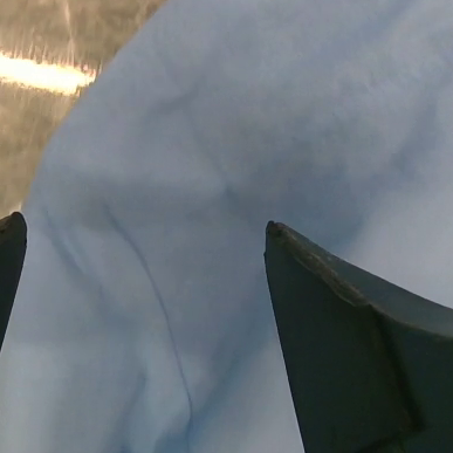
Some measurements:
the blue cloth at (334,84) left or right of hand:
right
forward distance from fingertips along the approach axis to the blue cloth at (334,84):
10.2 centimetres
